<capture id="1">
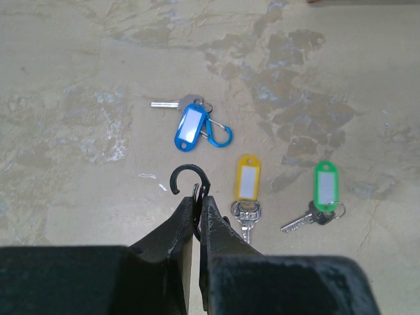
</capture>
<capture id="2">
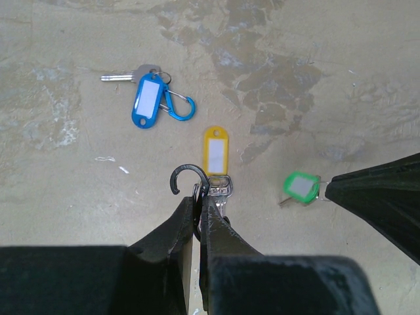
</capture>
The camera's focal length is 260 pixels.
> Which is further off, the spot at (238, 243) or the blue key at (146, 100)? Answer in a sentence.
The blue key at (146, 100) is more distant.
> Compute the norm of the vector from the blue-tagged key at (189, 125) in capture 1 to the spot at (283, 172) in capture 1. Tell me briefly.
~0.102 m
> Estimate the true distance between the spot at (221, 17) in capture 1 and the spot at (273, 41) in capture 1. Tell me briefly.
roughly 0.062 m
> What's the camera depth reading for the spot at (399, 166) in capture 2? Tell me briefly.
Approximately 0.137 m.
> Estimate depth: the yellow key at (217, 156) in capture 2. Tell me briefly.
Approximately 0.230 m.
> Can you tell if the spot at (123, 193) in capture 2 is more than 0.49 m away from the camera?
no
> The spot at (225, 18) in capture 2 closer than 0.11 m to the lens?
no
